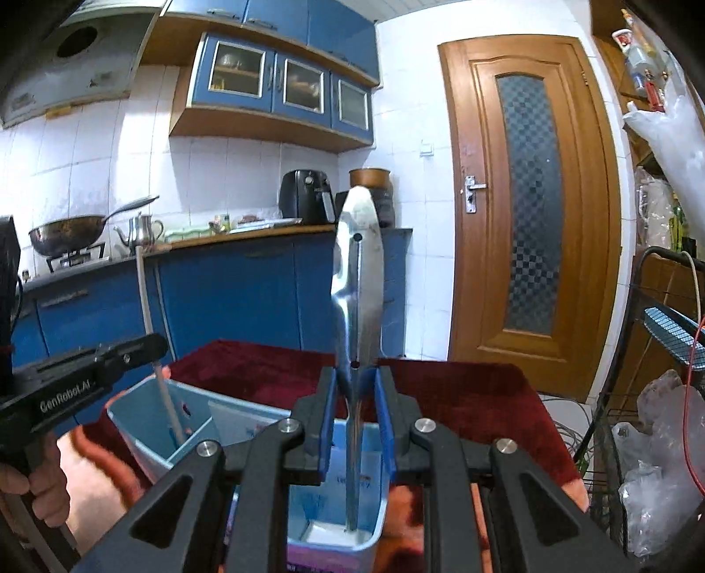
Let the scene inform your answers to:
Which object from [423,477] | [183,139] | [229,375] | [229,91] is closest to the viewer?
[423,477]

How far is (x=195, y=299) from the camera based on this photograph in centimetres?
65.5

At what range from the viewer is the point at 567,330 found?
96.6cm

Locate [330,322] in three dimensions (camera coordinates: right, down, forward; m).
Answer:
(-0.092, 0.066, 1.099)

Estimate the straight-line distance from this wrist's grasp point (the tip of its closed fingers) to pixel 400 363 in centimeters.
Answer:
28.7

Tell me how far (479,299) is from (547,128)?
917mm

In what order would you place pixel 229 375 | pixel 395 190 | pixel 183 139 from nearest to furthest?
pixel 229 375, pixel 183 139, pixel 395 190

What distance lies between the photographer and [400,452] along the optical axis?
7.3 centimetres

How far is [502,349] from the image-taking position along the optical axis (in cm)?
118.7

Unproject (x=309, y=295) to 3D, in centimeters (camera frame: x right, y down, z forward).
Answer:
(-16.0, -3.9, 98.9)

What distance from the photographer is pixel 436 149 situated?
1200mm

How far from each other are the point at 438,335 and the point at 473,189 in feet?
2.69

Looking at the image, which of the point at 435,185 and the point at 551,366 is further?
the point at 435,185

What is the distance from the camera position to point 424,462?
0.07 m

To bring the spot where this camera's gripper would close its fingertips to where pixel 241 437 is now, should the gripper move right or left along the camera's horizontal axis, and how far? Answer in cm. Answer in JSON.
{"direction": "left", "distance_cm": 7.7}

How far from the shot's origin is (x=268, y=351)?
1.453 feet

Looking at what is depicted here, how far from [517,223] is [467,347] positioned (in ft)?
2.19

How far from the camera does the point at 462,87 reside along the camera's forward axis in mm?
919

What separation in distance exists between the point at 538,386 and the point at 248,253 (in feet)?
4.64

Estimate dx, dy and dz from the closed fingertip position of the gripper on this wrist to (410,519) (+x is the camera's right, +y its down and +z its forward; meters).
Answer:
(0.043, 0.127, 0.028)

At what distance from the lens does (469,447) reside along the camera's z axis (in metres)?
0.07

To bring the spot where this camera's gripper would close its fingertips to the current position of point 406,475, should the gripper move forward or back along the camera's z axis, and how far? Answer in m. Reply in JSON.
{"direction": "back", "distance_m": 0.062}

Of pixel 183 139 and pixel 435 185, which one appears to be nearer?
pixel 183 139

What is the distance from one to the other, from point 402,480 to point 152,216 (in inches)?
49.24

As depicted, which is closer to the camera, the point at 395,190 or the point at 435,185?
the point at 435,185

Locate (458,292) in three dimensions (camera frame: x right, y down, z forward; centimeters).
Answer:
(51.7, -7.0, 126.8)

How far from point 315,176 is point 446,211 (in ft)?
2.22
